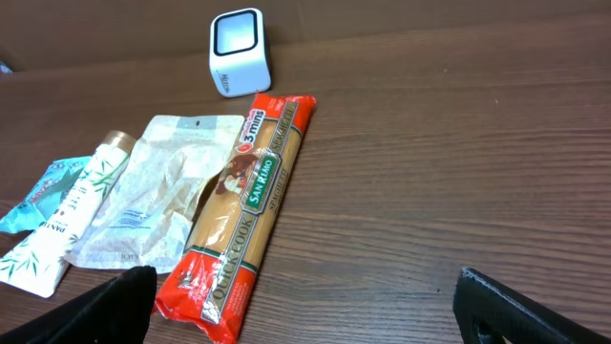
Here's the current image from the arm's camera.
The long packet at column 202, row 297 within 10 cm of the fingers' ends? (yes/no)

no

L/R offset to the teal packet at column 36, row 206 from the tips? Answer in cm. Leave out the unit. Count left as positive.

32.9

Depth reading at the teal packet at column 36, row 206? Answer in cm. Leave out the unit.

37.6

